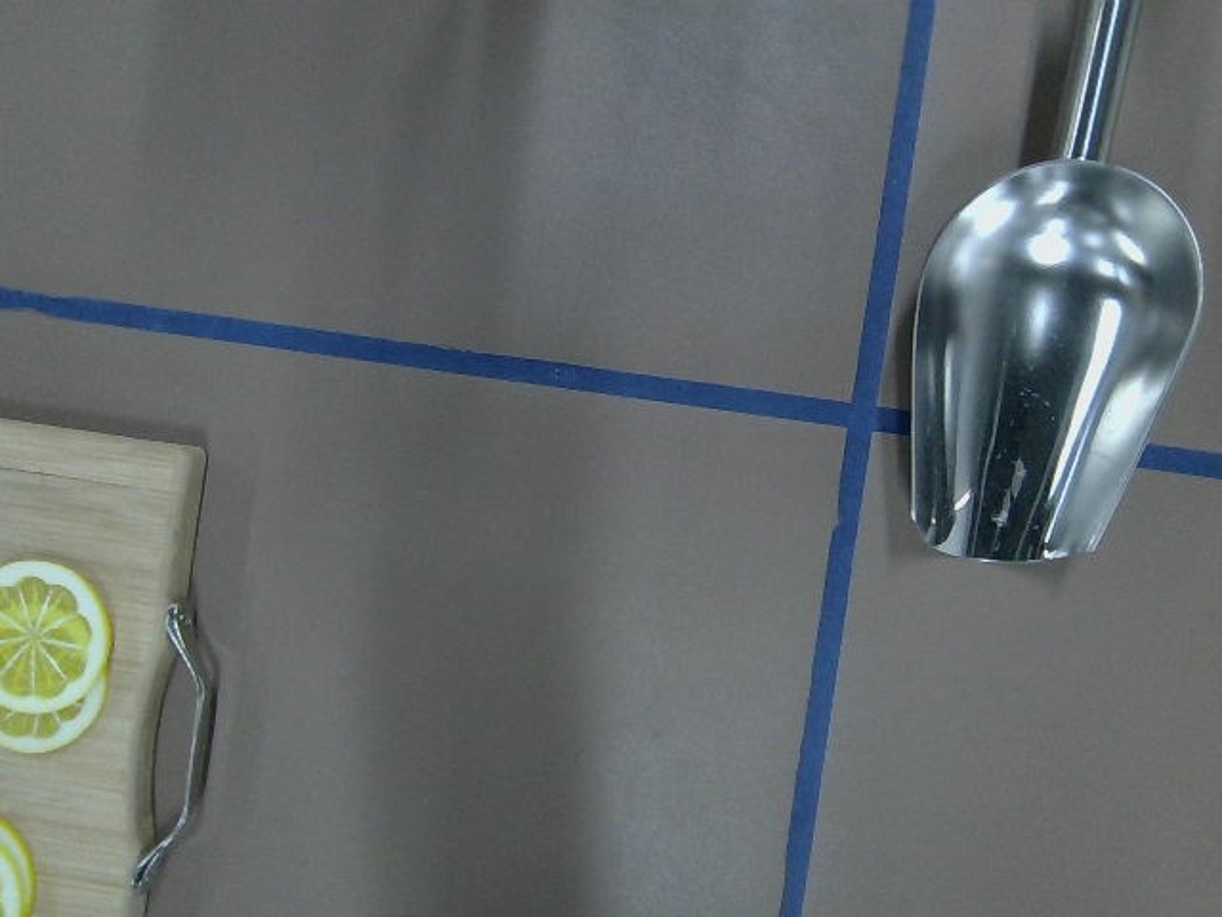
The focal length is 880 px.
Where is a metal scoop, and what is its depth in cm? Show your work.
Position in the image: (1058, 300)
Edge pixels: (941, 233), (1187, 343)
Apparent size = √((1187 − 941)² + (343 − 233)²) = 269 px
Actual size ≈ 9.5 cm
Depth = focal length × actual size / apparent size = 880 × 9.5 / 269 = 31.1 cm
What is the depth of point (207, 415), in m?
0.36
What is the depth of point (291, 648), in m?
0.36
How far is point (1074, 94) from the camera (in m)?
0.32
